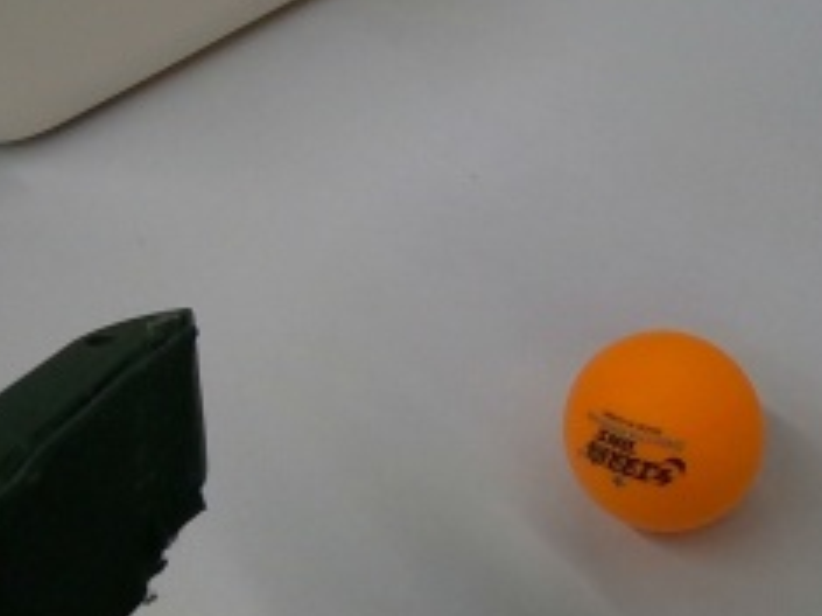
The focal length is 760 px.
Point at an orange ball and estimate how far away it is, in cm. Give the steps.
Position in the image: (662, 418)
Edge pixels: (564, 432), (764, 432)
Size in the image = 764 - 564 = 200 px
True size: about 3.8 cm
Distance from the camera = focal length * true size / size in the image = 760 * 3.8 / 200 = 14.4 cm
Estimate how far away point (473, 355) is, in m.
0.195
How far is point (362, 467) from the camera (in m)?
0.178
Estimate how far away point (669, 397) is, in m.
0.142
